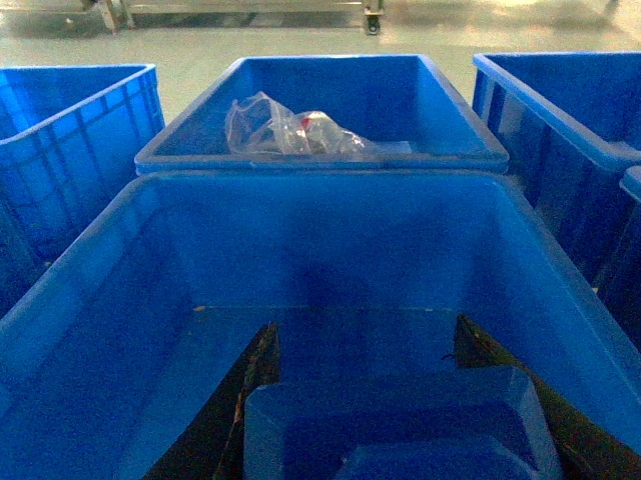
(1) Please report the distance between the lens and the point at (330, 354).
Options: 0.24 m | 0.39 m
Solution: 0.39 m
(2) Which is further off, the blue bin at (91, 299) or the point at (246, 306)?
Options: the blue bin at (91, 299) | the point at (246, 306)
Solution: the point at (246, 306)
(3) Along the viewing direction, how far away is the point at (235, 113)?
Options: 0.62 m | 0.34 m
Solution: 0.62 m
(4) Camera distance of the point at (580, 167)?
Options: 0.78 m | 0.41 m | 1.50 m | 2.90 m
Solution: 0.41 m
(5) Camera distance of the point at (177, 182)?
Options: 0.61 m | 0.36 m
Solution: 0.36 m
(6) Depth estimate for the point at (269, 410), please.
Options: 0.07 m | 0.02 m | 0.04 m | 0.13 m
Solution: 0.07 m
(7) What's the depth of the point at (45, 295) in this frame?
Options: 0.23 m | 0.41 m
Solution: 0.23 m
